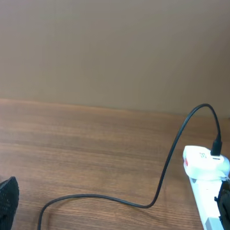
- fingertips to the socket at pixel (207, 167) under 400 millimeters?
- yep
